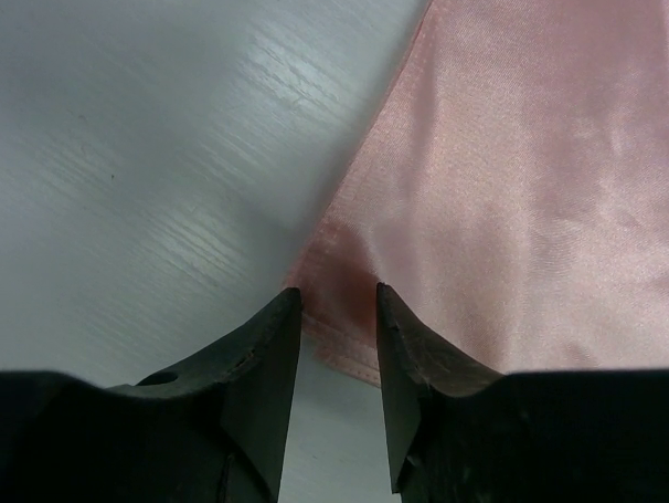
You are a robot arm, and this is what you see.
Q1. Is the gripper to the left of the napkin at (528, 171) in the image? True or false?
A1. true

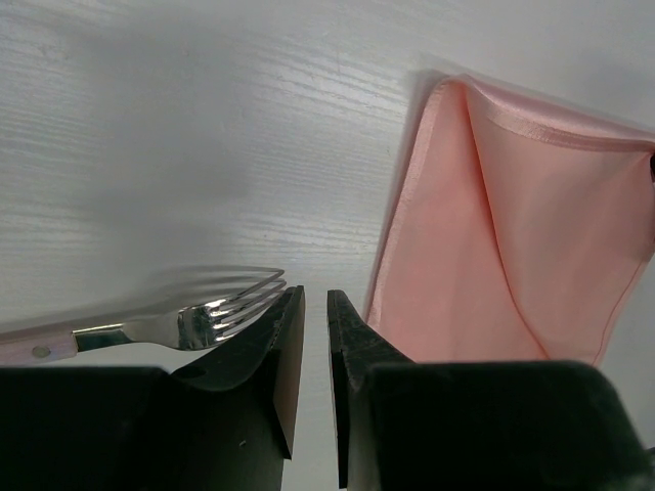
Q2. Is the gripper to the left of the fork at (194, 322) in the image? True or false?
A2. false

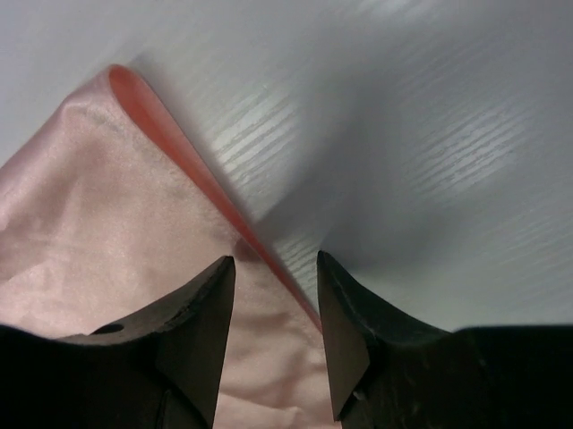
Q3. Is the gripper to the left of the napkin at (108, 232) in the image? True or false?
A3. false

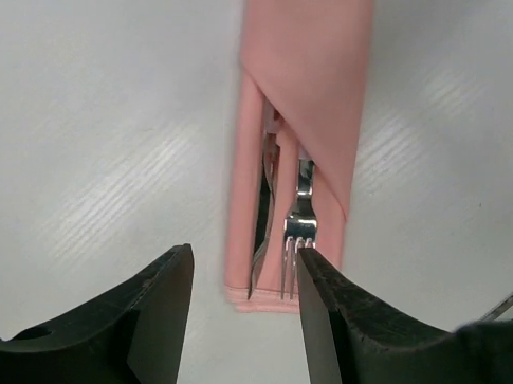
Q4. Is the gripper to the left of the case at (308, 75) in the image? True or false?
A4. true

